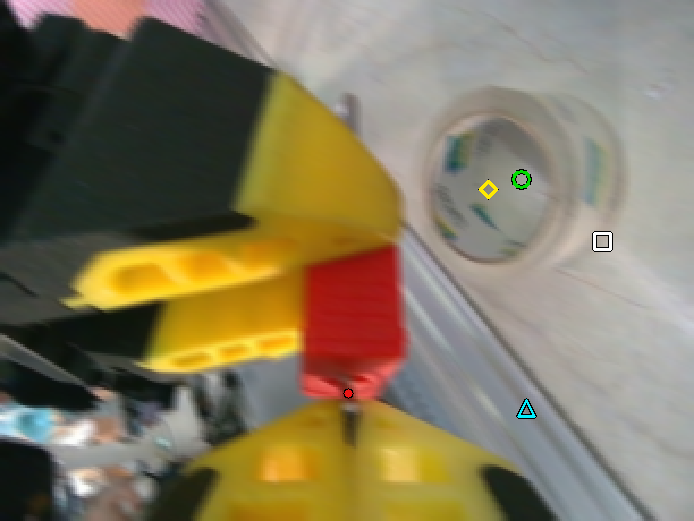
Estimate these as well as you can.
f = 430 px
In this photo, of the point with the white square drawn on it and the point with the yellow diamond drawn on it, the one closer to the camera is the point with the white square drawn on it.
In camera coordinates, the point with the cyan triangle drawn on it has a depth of 28 cm.
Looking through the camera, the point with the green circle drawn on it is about 26 cm away.
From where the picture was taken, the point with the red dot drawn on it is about 9 cm away.
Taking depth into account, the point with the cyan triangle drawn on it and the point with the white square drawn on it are 12 cm apart.
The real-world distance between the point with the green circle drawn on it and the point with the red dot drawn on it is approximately 21 cm.
